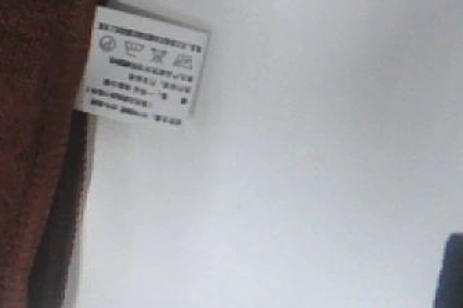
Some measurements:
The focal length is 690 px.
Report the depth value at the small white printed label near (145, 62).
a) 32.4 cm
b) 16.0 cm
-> b) 16.0 cm
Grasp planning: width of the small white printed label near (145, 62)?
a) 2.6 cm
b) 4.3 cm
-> a) 2.6 cm
